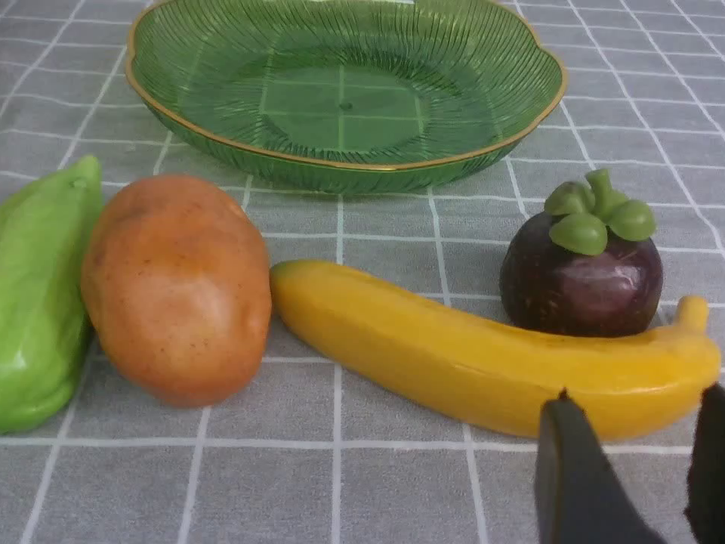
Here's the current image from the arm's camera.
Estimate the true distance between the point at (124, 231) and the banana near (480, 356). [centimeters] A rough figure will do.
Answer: Estimated: 13 centimeters.
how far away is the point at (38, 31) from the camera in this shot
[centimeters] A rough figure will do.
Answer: It's about 50 centimeters away.
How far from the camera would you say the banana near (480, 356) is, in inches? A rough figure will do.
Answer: Looks like 9 inches.
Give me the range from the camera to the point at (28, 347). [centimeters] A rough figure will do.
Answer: Depth: 23 centimeters.
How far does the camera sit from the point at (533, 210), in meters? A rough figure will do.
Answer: 0.36 meters.
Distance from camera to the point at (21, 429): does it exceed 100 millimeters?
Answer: Yep
